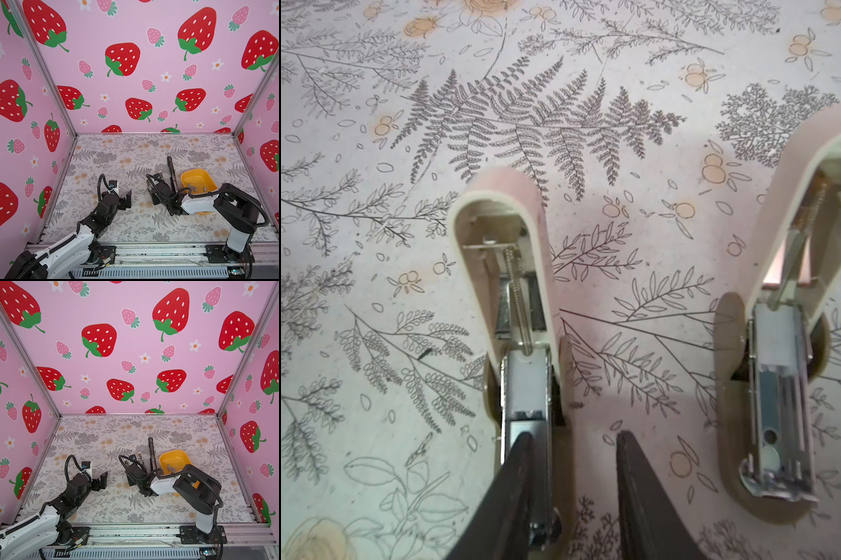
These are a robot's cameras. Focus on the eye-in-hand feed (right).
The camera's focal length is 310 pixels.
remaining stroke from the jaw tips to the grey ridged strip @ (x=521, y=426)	0.6cm
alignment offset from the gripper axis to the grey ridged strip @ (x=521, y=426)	1.6cm left, 0.3cm up
